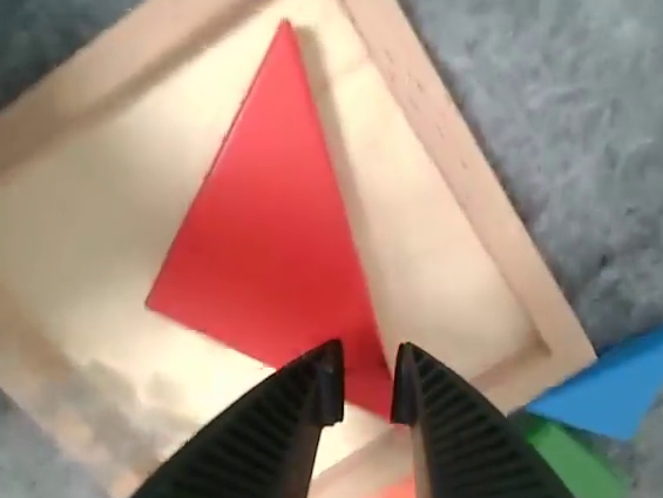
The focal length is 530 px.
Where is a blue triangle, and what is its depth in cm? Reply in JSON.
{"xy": [606, 399], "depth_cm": 13.7}
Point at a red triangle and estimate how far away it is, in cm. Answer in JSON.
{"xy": [262, 273], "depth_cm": 12.3}
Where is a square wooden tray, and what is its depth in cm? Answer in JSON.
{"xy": [108, 147], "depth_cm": 11.8}
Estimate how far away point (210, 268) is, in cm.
12.2
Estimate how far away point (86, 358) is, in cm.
13.0
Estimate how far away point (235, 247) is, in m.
0.12
